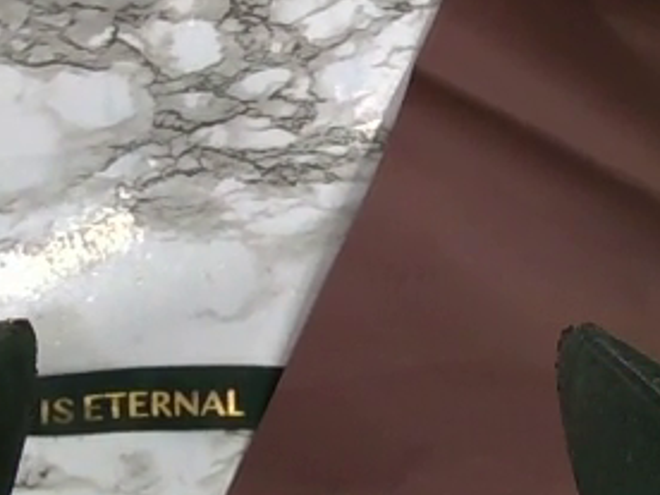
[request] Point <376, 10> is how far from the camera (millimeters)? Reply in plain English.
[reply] From the viewpoint of this photo, point <376, 10> is 391 millimetres away.
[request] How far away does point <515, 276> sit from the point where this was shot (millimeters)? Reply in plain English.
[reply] The distance between the lens and point <515, 276> is 397 millimetres.
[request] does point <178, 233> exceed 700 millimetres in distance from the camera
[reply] Nope.
